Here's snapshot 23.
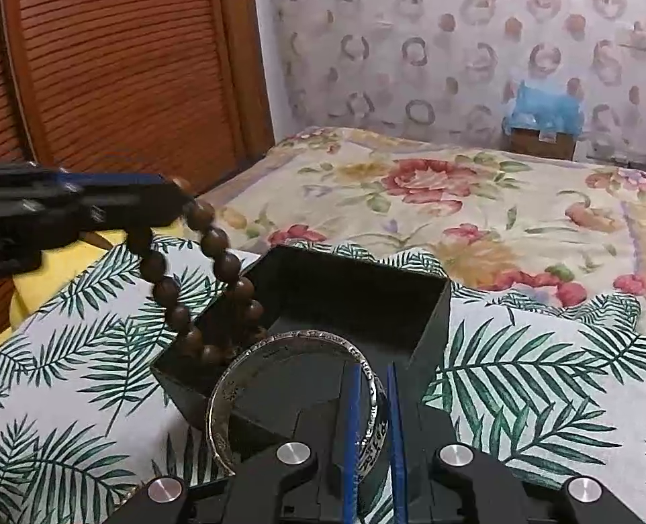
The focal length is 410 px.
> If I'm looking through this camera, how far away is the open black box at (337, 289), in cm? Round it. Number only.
27
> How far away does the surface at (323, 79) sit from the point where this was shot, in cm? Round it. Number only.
210
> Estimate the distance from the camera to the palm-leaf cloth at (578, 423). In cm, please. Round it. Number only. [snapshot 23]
19
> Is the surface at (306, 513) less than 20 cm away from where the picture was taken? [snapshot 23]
Yes
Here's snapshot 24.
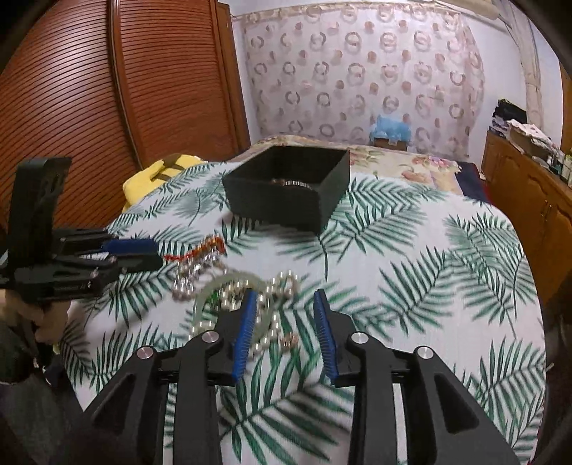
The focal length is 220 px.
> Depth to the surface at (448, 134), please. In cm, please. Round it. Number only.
139
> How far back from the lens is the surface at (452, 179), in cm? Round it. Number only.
88
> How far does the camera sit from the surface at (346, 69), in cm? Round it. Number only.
147
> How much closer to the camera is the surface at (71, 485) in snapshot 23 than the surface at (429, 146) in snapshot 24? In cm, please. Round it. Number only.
135
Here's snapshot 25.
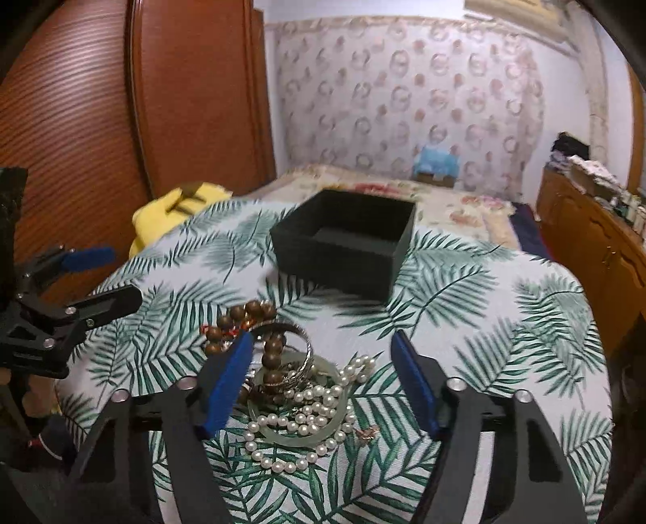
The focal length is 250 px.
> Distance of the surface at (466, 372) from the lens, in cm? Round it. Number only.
16
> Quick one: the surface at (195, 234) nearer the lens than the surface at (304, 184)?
Yes
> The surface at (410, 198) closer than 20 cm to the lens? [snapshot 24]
No
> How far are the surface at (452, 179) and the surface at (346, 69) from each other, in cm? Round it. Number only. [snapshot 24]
138
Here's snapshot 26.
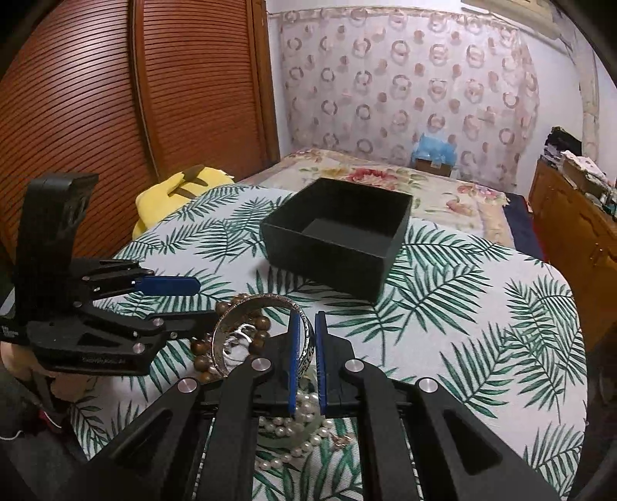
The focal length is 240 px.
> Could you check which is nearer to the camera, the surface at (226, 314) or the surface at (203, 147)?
surface at (226, 314)
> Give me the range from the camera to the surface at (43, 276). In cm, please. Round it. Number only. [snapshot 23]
56
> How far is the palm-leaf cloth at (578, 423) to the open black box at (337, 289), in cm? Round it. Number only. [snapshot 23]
18
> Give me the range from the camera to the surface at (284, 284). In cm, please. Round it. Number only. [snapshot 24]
18
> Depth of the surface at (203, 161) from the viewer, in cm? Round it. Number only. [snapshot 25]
94
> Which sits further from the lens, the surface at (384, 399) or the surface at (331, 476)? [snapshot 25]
surface at (384, 399)
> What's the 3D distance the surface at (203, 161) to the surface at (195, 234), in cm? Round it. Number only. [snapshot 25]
78
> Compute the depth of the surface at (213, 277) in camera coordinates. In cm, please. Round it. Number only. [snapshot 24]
21
